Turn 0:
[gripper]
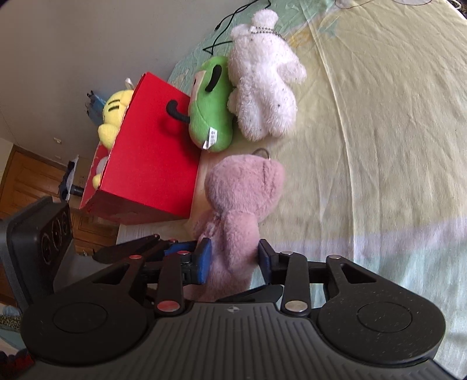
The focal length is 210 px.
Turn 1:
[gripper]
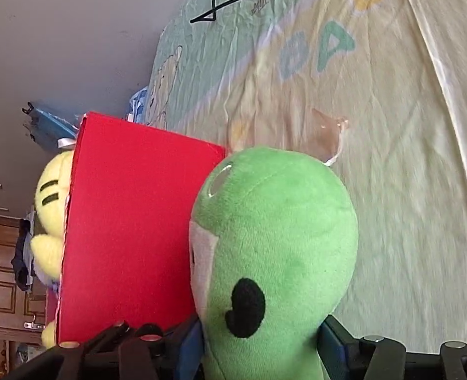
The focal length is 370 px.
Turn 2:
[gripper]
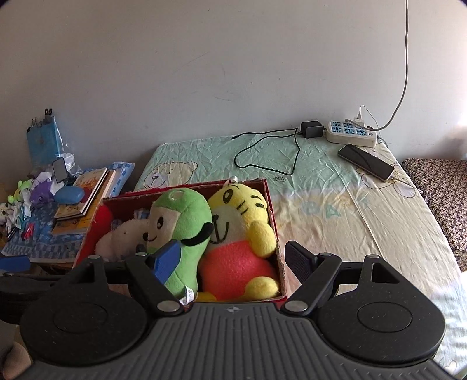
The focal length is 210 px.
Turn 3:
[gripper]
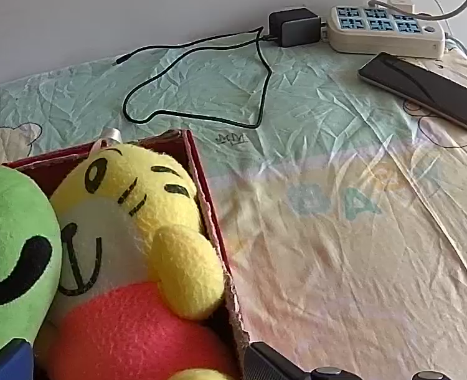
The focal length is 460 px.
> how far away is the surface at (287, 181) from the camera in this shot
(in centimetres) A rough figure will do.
About 44 centimetres.
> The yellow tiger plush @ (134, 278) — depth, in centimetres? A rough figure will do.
About 21 centimetres.
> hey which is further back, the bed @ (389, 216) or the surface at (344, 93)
The surface at (344, 93).
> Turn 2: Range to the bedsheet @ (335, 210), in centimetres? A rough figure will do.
About 42 centimetres.
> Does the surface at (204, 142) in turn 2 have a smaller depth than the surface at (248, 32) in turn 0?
No.
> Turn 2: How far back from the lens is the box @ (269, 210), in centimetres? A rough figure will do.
About 28 centimetres.
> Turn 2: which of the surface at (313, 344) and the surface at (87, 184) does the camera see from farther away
The surface at (87, 184).
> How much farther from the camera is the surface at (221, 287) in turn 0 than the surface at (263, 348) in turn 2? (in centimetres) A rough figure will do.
7 centimetres.
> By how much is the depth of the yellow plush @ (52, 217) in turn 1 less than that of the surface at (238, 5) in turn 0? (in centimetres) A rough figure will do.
20 centimetres.
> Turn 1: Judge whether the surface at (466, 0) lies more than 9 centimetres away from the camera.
Yes.
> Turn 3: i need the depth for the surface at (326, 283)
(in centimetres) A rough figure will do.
About 36 centimetres.
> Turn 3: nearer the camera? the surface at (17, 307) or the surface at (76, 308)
The surface at (17, 307).
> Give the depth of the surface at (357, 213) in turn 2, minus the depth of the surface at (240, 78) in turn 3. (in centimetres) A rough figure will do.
-17 centimetres.
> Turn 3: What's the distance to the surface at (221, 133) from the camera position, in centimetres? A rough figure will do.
About 50 centimetres.
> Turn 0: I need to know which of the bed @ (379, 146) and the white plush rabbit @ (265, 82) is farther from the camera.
The white plush rabbit.
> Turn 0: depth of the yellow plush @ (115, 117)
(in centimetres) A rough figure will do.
About 25 centimetres.
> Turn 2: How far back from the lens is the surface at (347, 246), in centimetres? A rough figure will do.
About 36 centimetres.
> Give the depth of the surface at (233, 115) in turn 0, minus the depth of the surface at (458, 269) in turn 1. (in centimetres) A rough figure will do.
13 centimetres.
